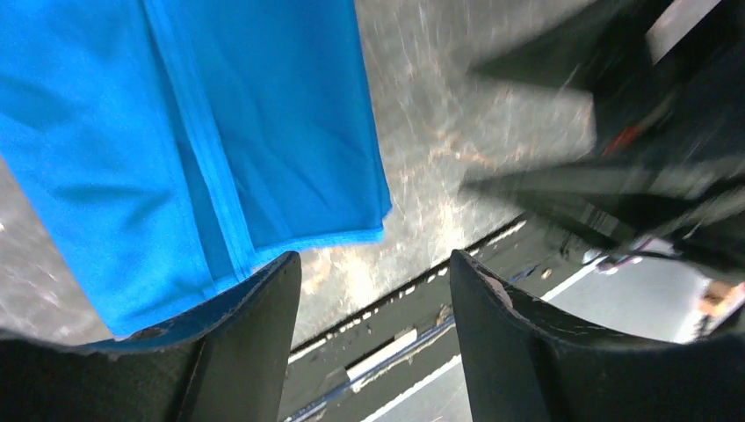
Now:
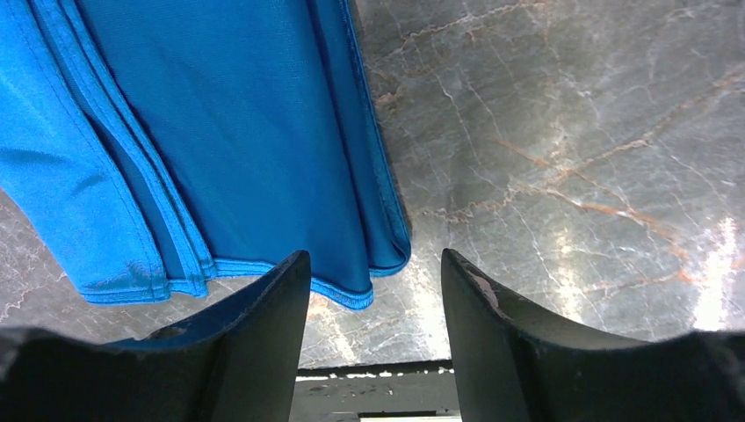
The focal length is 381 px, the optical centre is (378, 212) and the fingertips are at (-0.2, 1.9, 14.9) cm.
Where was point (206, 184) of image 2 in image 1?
[260, 187]
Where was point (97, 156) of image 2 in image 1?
[171, 180]
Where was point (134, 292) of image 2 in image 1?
[183, 302]
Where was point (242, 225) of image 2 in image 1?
[284, 213]
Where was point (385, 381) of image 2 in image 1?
[365, 324]
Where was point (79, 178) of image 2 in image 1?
[141, 205]
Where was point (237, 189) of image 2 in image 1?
[285, 185]
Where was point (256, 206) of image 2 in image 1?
[299, 195]
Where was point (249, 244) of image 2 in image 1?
[286, 227]
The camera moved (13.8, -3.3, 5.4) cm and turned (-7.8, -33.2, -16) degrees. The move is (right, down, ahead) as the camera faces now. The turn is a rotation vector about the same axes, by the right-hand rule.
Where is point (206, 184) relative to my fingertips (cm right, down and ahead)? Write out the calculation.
Same point in image 1: (260, 187)
Lens distortion: small
Corrected for the turn = (260, 187) rotated by (7.8, 33.2, 16) degrees = (504, 133)
Parallax in x = 504 − 206 = 298 px
Pixels from centre = 504 − 378 = 126 px
Depth = (focal length × move right − pixels from centre × move ahead) ÷ parallax = (381 × 13.8 − 126 × 5.4) ÷ 298 = (5257.8 − 680.4) ÷ 298 = 4577.4 ÷ 298 = 15.4 cm
Right of the camera = (x − centre x) × depth ÷ focal length = (206 − 378) × 15.4 ÷ 381 = -7.0 cm
Down from the camera = (y − centre y) × depth ÷ focal length = (184 − 212) × 15.4 ÷ 381 = -1.1 cm
Offset = (right, down, depth) − fingertips = (-7.0, -1.1, 15.4) − (-0.2, 1.9, 14.9) = (-6.8, -3.0, 0.5) cm
If I closed now, would that point be between the fingertips? no
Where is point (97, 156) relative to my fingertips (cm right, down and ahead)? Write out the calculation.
Same point in image 1: (171, 180)
Lens distortion: small
Corrected for the turn = (171, 180) rotated by (7.8, 33.2, 16) degrees = (427, 111)
Parallax in x = 427 − 97 = 330 px
Pixels from centre = 427 − 378 = 49 px
Depth = (focal length × move right − pixels from centre × move ahead) ÷ parallax = (381 × 13.8 − 49 × 5.4) ÷ 330 = (5257.8 − 264.6) ÷ 330 = 4993.2 ÷ 330 = 15.1 cm
Right of the camera ≈ -11.3 cm
Down from the camera ≈ -2.2 cm
Offset = (right, down, depth) − fingertips = (-11.3, -2.2, 15.1) − (-0.2, 1.9, 14.9) = (-11.1, -4.1, 0.2) cm
If I closed now, would that point be between the fingertips? no
